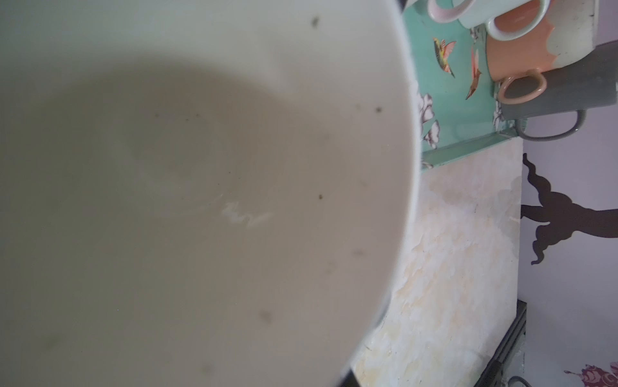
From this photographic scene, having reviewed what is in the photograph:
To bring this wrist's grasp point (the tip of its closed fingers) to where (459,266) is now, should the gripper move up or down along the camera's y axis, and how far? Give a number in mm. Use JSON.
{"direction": "down", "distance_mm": 59}

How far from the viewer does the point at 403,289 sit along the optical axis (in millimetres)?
228

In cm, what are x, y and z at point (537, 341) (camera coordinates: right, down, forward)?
(56.5, 36.9, 54.1)

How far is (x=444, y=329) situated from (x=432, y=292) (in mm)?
69

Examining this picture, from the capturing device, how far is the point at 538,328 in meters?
0.54

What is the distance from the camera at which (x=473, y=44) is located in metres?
0.28

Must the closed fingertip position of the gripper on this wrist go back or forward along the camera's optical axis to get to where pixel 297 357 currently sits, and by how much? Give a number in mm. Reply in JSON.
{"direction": "back", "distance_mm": 43}

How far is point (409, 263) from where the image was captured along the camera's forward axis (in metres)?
0.23

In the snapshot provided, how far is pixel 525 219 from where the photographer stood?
20.97 inches

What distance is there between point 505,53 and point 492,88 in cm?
4.9

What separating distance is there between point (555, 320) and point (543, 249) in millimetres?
159

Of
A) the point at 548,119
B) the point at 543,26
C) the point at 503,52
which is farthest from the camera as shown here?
the point at 548,119

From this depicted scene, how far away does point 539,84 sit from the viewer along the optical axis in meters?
0.29

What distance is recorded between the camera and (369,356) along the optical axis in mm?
202

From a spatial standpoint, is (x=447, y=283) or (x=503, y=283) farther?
(x=503, y=283)

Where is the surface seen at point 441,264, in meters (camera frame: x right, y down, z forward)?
(0.165, 0.096, 0.276)

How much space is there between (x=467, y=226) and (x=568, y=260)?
0.40 meters

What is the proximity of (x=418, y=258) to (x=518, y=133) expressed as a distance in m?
0.31

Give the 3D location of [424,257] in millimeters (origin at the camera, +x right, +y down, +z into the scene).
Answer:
(129, 79, 250)

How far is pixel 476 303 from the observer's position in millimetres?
354

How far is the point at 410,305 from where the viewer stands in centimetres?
23.9

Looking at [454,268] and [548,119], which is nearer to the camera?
[454,268]

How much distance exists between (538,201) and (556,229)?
0.07 m

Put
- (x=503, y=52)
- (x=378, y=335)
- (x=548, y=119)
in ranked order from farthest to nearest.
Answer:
(x=548, y=119)
(x=503, y=52)
(x=378, y=335)

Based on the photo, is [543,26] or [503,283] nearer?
[543,26]

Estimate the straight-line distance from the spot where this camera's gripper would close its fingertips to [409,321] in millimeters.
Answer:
202

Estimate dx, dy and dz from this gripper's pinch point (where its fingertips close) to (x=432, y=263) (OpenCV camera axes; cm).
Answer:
(14.6, 3.9, 16.8)
